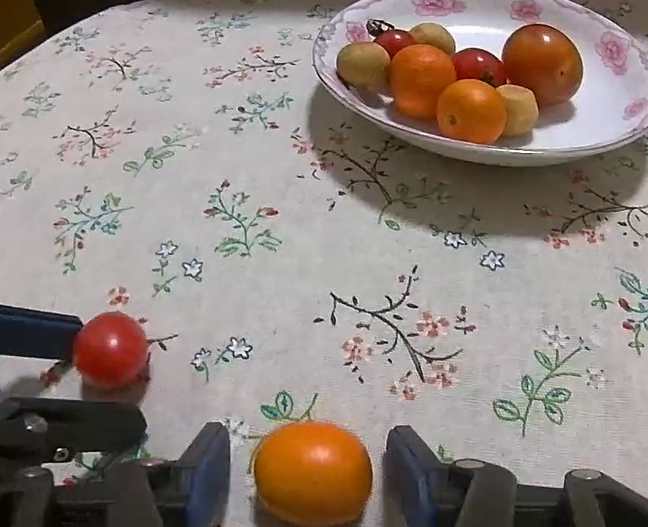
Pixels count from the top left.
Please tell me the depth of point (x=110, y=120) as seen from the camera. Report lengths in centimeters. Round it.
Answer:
Somewhere near 30 cm.
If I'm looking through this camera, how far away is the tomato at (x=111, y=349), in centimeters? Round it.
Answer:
The camera is 17 cm from the tomato at (x=111, y=349).
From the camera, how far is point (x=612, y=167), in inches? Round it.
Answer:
9 in or so.
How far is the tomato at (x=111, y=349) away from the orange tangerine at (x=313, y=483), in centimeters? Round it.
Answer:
Straight line: 9 cm.
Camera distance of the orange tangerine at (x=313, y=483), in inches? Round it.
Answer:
Roughly 5 in.
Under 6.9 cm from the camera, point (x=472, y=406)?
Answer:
no
